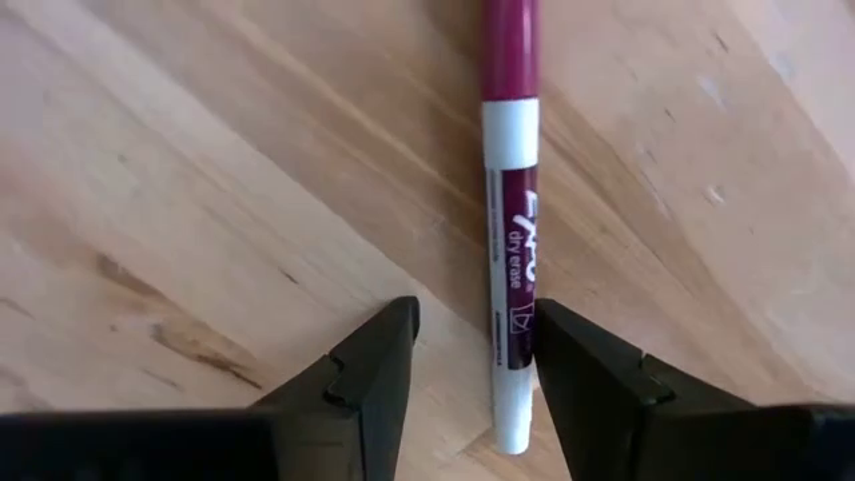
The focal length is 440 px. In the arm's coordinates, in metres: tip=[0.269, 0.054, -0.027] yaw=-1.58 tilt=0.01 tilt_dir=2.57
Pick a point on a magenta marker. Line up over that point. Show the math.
Magenta marker: pixel (508, 201)
Spot straight below the gripper: (477, 315)
Gap right in the picture ≈ 0.004 m
Gap up in the picture ≈ 0.034 m
Picture right, in the arm's axes = (cos(yaw), sin(yaw)) = (cos(-1.58), sin(-1.58)) = (-0.009, -1.000)
Picture up, in the arm's axes = (-sin(yaw), cos(yaw)) = (1.000, -0.009)
Move = gap right × picture right + gap up × picture up = 0.004 × (-0.009, -1.000) + 0.034 × (1.000, -0.009) = (0.034, -0.004) m
Goal = tip + move = (0.269, 0.054) + (0.034, -0.004) = (0.303, 0.050) m
Distance to move = √(0.034² + (-0.004)²) = 0.034 m
Already lined up (within 0.02 m)? 0.034 ≥ 0.02, so no
